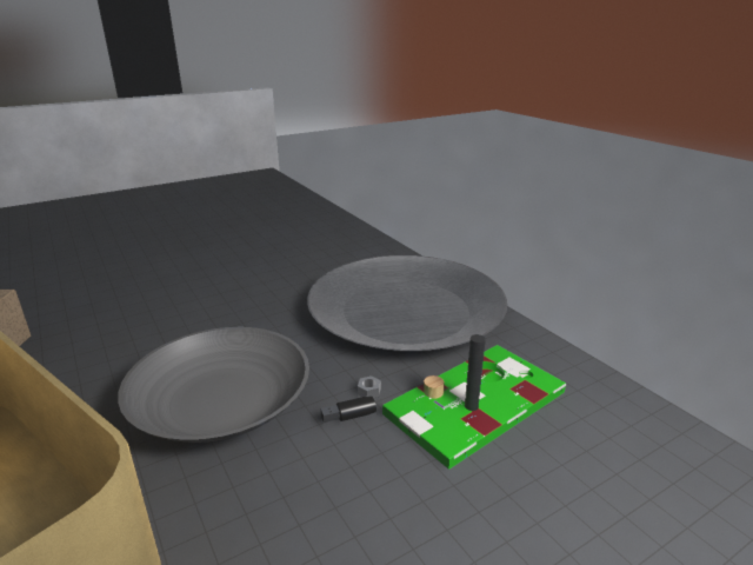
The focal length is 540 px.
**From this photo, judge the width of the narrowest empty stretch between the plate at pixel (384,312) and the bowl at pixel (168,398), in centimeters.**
3.6

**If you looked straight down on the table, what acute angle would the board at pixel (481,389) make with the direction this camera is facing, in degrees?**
52

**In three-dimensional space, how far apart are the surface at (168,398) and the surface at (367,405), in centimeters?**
14.8

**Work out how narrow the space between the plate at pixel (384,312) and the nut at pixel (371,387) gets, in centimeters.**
2.5

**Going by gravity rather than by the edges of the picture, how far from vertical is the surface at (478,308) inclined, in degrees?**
67

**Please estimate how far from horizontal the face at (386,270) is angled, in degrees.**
25

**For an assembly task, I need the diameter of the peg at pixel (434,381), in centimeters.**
1.4

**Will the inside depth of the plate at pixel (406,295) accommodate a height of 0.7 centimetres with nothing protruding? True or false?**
True.

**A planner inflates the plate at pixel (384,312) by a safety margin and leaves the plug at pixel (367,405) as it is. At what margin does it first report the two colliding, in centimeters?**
4.8

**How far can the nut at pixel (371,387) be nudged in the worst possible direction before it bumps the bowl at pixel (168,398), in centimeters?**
3.9

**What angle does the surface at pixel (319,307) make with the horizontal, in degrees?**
28

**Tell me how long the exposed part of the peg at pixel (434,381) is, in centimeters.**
1.0

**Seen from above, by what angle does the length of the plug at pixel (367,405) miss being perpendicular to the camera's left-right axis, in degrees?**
70

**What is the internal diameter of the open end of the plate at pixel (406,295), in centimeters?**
18.3

